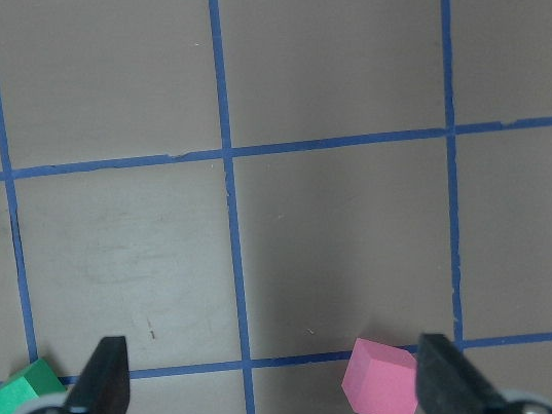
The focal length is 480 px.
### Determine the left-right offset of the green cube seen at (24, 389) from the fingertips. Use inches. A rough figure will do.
For the green cube seen at (24, 389): 9 inches left.

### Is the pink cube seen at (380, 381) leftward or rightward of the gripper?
Right, as far as I can tell.

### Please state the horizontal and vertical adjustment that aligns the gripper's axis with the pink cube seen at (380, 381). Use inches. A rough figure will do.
To center the pink cube seen at (380, 381) on the tool axis, the gripper moves 5 inches right and 7 inches down.

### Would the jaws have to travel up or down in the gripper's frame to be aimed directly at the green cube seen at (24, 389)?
In the tool frame, the vertical direction toward the green cube seen at (24, 389) is down.

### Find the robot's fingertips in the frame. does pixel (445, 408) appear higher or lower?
Pixel (445, 408) is lower in the frame.

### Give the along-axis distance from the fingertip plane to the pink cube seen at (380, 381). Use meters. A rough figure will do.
0.28 meters or so.

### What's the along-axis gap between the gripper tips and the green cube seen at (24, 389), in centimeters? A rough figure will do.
Still 30 centimeters.

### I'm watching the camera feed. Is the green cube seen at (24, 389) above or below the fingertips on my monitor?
In the shot, the green cube seen at (24, 389) is below the fingertips.

